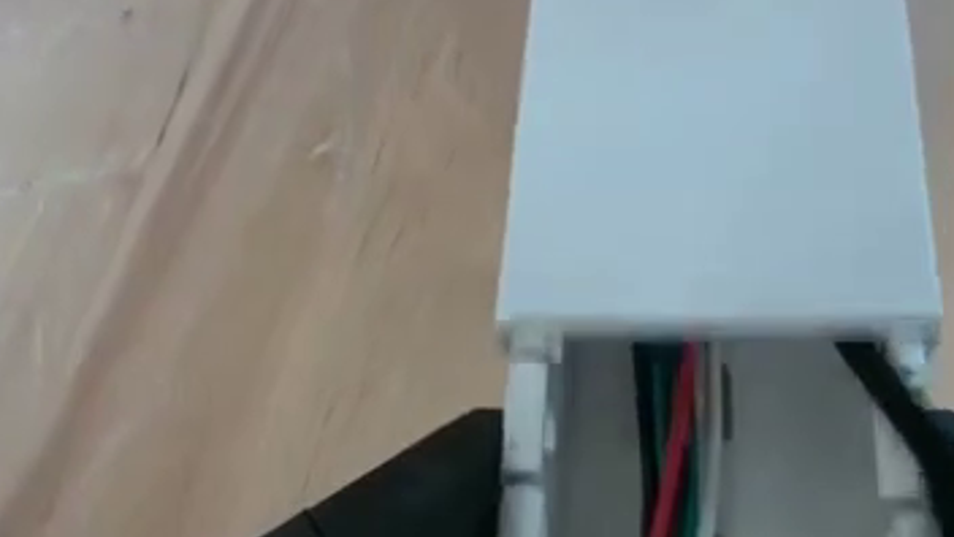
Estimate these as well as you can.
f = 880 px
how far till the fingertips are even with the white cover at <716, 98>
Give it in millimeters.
12 millimeters.
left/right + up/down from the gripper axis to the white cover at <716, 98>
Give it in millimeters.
Right 3 millimeters; up 41 millimeters.
